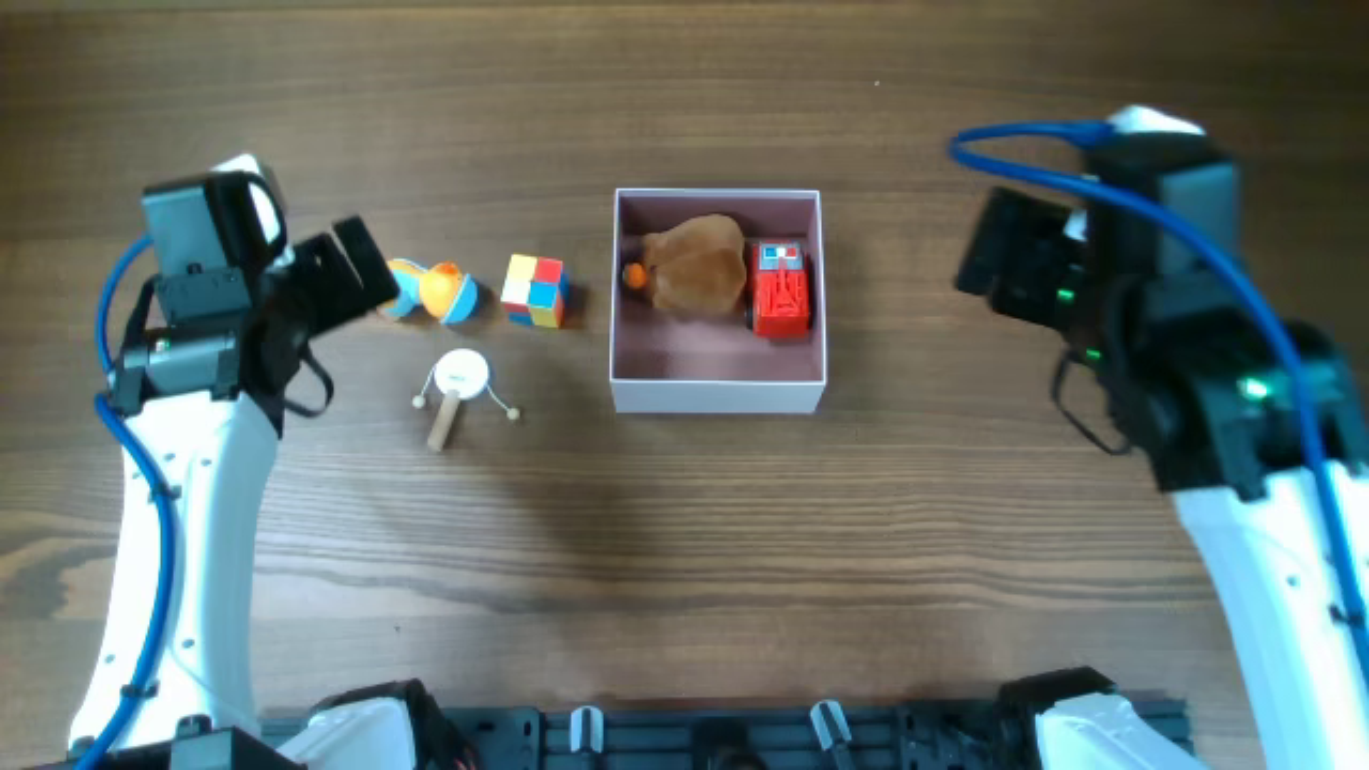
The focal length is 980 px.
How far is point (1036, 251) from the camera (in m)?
0.57
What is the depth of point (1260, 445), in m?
0.40
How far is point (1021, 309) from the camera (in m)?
0.58
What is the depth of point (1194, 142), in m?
0.46
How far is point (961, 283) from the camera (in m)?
0.61
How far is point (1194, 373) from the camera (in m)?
0.41
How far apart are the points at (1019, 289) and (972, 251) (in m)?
0.04
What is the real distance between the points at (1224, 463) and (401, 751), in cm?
53.3
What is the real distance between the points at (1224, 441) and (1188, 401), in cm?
2.2
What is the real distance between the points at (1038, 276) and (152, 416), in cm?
48.9
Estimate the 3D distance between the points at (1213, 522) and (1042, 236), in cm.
20.8
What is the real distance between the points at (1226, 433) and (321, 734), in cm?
51.4
